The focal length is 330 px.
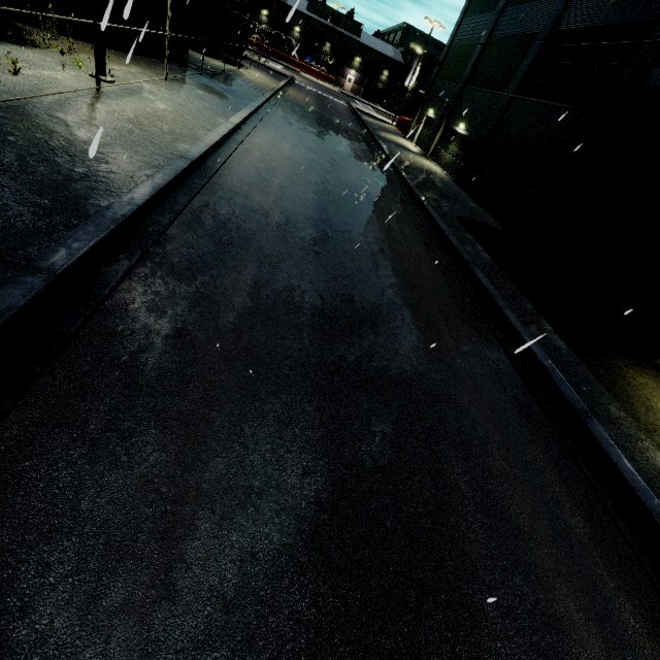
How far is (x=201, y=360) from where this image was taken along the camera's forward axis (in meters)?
3.71

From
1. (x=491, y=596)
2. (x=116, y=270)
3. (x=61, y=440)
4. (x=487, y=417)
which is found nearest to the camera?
(x=61, y=440)

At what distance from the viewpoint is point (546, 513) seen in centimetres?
387

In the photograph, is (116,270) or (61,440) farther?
(116,270)

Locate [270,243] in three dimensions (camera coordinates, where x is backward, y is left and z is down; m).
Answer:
(-6.38, 1.15, -1.66)

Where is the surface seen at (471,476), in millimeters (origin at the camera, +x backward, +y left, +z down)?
(-3871, -1663, 1724)

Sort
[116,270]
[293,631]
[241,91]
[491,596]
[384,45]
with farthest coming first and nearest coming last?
1. [384,45]
2. [241,91]
3. [116,270]
4. [491,596]
5. [293,631]

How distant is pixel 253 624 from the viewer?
2.23m

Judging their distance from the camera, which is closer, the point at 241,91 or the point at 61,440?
the point at 61,440

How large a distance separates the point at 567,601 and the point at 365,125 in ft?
104

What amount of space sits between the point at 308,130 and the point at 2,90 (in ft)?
42.8

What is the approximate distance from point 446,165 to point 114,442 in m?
27.0

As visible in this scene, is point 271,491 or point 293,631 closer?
point 293,631

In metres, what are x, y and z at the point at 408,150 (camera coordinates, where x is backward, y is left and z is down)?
(-27.36, -6.54, -14.92)

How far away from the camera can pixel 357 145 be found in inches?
760

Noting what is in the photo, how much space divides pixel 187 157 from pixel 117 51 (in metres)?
12.0

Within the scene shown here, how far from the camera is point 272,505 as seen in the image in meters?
2.84

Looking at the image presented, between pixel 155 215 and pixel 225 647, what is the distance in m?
5.67

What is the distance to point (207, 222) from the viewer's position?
611 cm

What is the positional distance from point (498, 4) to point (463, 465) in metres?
31.6

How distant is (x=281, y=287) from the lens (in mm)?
5387

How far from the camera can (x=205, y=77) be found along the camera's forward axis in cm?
1728

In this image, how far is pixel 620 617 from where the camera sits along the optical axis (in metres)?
3.23
